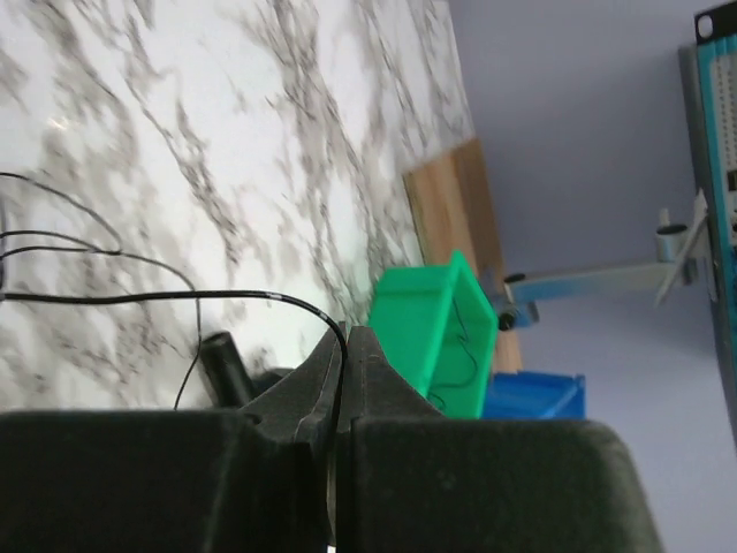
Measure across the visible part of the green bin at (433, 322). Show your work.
Physical size ≈ 15.2 cm
Edge pixels: (403, 267), (482, 409)
Apparent size = √((482 − 403)² + (409 − 267)²) = 162 px
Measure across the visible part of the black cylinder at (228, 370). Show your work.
Physical size ≈ 2.0 cm
Edge pixels: (208, 378), (242, 365)
Apparent size = √((242 − 208)² + (378 − 365)²) = 36 px
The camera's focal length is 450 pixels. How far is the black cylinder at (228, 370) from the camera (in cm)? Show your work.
Distance = focal length × physical size ÷ apparent size = 450 × 2.0 ÷ 36 = 25.0 cm
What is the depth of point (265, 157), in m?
0.318
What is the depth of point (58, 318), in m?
0.207
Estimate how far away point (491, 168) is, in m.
0.680
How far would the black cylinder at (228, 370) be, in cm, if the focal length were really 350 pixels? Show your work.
Distance = focal length × physical size ÷ apparent size = 350 × 2.0 ÷ 36 = 19.4 cm
